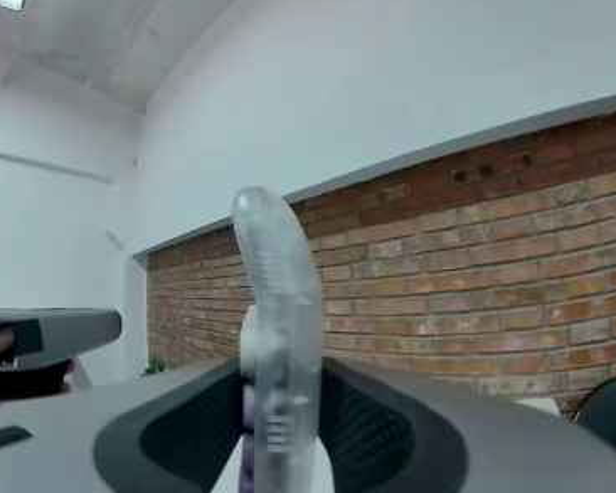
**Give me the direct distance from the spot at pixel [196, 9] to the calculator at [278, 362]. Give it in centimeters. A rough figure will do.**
234

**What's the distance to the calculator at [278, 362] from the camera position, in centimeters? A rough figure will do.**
9

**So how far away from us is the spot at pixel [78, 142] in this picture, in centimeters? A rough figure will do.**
165

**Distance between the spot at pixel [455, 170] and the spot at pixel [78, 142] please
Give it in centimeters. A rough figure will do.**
277

